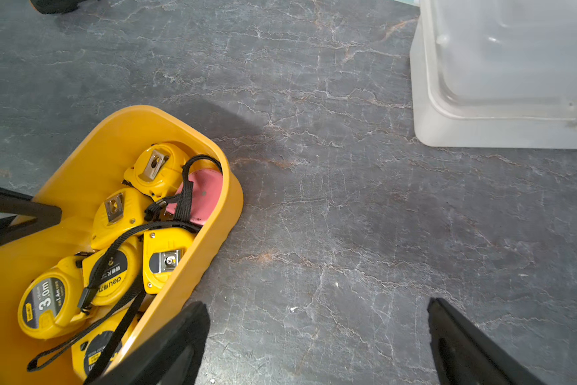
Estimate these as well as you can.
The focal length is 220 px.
Prompt: Robot, how far are your fingertips from the tape measure at (50,315) in cm?
Response: 27.1

